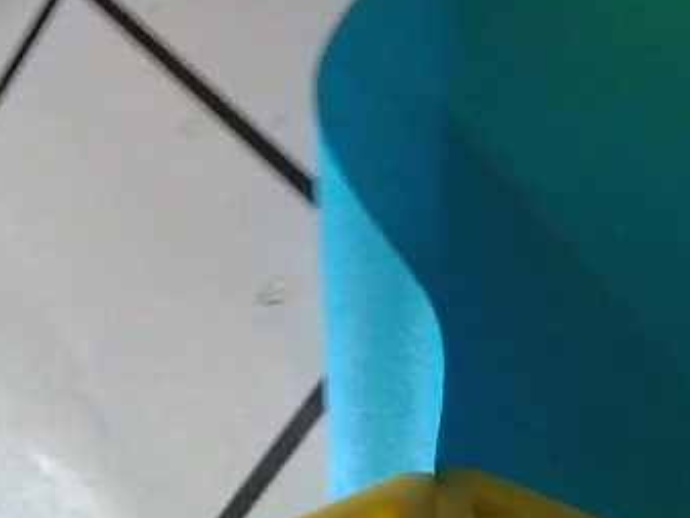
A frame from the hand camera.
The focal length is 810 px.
Estimate the distance between the camera and the spot at pixel (5, 189).
17.4cm.
The spot at pixel (89, 392) closer than the spot at pixel (635, 234)? Yes or no?
No.
Of the sheet at (682, 269) and the spot at pixel (111, 340), which is a longer way from the camera?
The spot at pixel (111, 340).
What depth would a depth sensor at the camera report for the spot at pixel (641, 449)?
10.7cm.
How much further away from here is the spot at pixel (244, 248) than the spot at pixel (611, 175)?
3.2cm.
If I drew a straight line from the spot at pixel (244, 248) to the sheet at (682, 269), how long would it be?
7.3cm.
